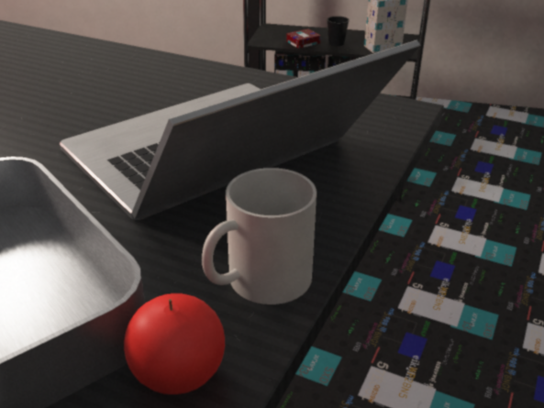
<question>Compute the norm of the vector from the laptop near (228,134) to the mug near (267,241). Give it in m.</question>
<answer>0.134</answer>
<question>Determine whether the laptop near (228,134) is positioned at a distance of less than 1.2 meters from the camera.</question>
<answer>Yes.</answer>
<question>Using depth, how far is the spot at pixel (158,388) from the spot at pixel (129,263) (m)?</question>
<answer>0.121</answer>
